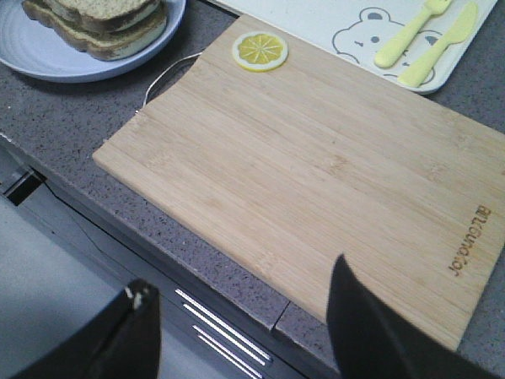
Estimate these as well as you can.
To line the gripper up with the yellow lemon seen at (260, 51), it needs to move 24 millimetres right.
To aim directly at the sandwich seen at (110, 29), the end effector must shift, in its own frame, up.
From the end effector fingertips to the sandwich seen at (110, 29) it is 391 millimetres.
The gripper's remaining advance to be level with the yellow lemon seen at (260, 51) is 360 millimetres.
